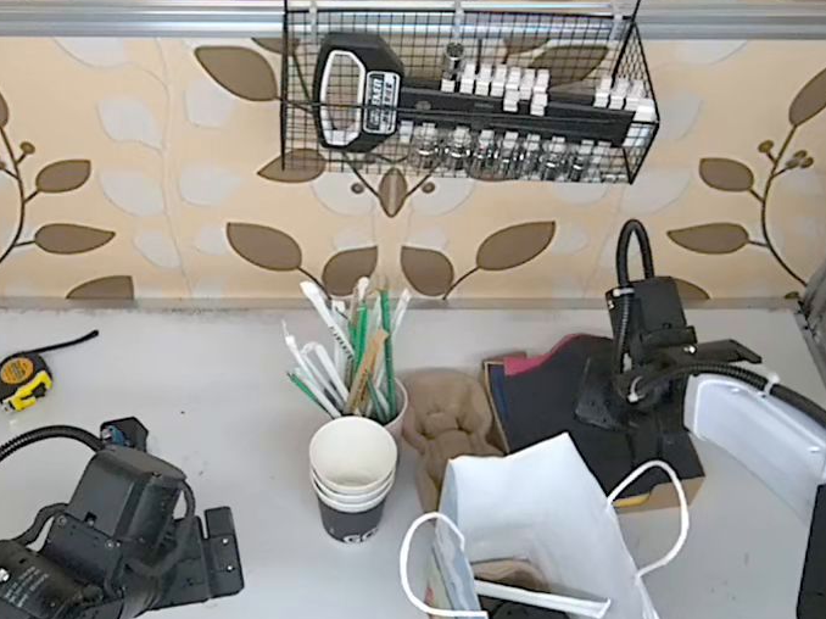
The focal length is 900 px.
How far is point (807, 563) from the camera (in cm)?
56.8
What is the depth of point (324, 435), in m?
0.92
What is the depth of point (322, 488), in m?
0.90
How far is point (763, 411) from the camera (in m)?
0.64
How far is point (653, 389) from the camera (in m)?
0.73
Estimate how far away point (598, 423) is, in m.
0.91
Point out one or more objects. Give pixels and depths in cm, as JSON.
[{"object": "pink cup with straws", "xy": [361, 377], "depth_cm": 93.1}]
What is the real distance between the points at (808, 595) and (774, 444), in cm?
10.5
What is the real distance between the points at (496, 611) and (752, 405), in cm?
29.0
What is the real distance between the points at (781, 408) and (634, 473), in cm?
11.6
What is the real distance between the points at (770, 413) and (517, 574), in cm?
34.2
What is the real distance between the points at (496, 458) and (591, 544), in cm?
10.9
